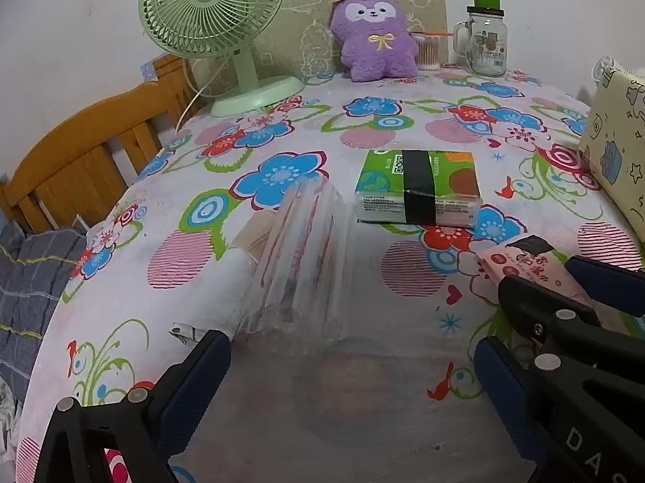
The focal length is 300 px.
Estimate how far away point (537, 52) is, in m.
0.526
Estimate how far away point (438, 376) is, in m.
0.110
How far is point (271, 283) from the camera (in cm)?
12.7
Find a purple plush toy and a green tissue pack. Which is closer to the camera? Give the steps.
Purple plush toy: at (377, 49), depth ≈ 41.8 cm
Green tissue pack: at (410, 187), depth ≈ 16.5 cm
Depths: 16.5 < 41.8
Closer to the camera: green tissue pack
